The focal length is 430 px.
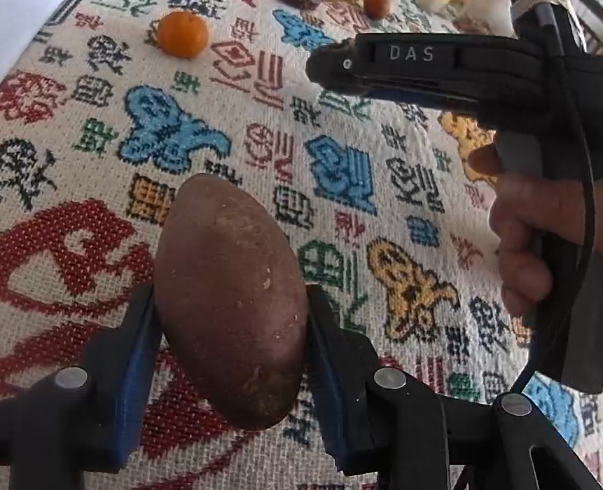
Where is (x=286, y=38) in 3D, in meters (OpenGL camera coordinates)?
(-0.008, 0.157, -0.306)

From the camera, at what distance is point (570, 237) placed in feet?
0.497

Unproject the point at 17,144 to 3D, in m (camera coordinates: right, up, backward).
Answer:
(-0.128, 0.043, -0.161)

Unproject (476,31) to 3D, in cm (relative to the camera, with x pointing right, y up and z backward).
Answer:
(26.7, 29.3, -53.8)

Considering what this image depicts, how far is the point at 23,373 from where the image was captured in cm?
12.1

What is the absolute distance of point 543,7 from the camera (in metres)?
0.132

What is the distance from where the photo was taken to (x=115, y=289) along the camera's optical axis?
0.154m

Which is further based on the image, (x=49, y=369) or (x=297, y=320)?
(x=49, y=369)

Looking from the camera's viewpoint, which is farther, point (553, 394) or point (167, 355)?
point (553, 394)

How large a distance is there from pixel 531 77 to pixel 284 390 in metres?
0.134

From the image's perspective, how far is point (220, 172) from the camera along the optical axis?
207 mm

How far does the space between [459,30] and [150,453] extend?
0.619 metres

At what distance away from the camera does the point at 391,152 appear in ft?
0.921

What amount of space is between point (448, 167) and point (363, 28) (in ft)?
0.571

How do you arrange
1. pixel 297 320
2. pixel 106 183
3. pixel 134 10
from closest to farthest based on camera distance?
pixel 297 320 → pixel 106 183 → pixel 134 10

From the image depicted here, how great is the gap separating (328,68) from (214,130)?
7.2 cm

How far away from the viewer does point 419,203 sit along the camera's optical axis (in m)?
0.263

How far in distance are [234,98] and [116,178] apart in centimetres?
9.6

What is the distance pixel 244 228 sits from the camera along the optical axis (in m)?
0.108

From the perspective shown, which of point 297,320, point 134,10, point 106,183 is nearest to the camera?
point 297,320

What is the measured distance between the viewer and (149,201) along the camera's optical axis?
0.180 meters

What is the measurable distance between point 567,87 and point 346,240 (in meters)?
0.129
